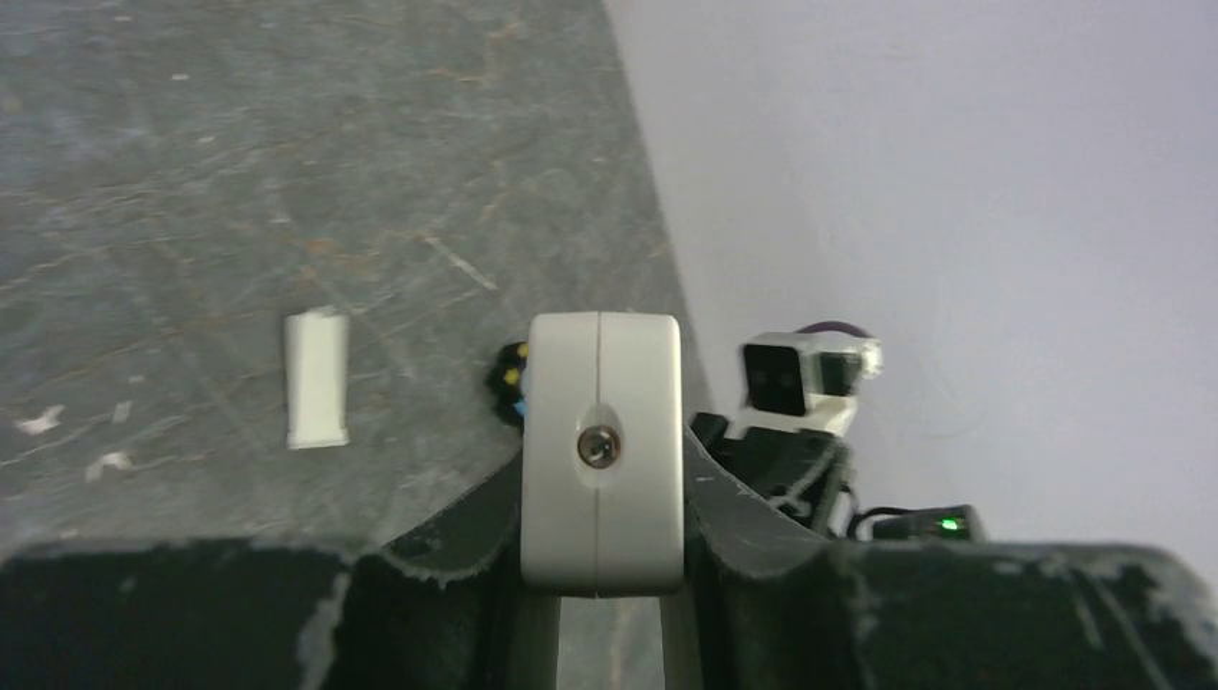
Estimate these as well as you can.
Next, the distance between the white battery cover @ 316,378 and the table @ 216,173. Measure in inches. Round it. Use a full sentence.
In the real scene, the white battery cover @ 316,378 and the table @ 216,173 are separated by 4 in, point to point.

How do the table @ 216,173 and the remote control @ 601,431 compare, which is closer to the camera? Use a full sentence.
For the table @ 216,173 versus the remote control @ 601,431, closer to the camera is the remote control.

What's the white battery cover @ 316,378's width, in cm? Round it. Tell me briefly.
The width of the white battery cover @ 316,378 is 3 cm.

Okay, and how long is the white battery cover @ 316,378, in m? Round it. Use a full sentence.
Tip to tip, the white battery cover @ 316,378 measures about 0.07 m.

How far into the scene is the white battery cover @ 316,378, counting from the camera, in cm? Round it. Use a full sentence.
The z-distance from the camera to the white battery cover @ 316,378 is 30 cm.

